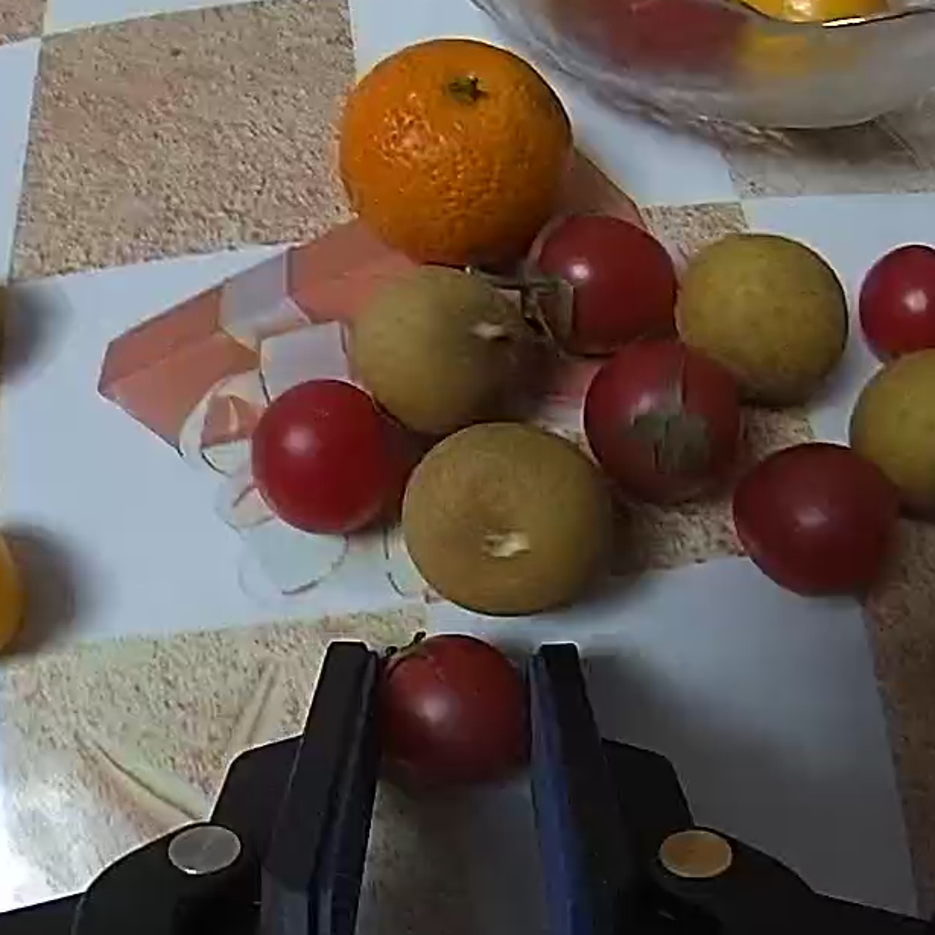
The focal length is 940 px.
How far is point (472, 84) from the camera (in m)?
0.133
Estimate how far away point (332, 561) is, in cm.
13.5
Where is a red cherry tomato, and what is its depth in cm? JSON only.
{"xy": [450, 710], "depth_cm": 11.1}
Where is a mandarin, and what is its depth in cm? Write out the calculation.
Pixel: (455, 151)
Opposite edges: (337, 135), (567, 169)
Size in the image = sqrt((567 - 337)**2 + (169 - 135)**2) = 232 px
Actual size ~ 3.5 cm
Distance from the camera = focal length * actual size / size in the image = 940 * 3.5 / 232 = 14.2 cm
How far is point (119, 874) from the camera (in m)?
0.074
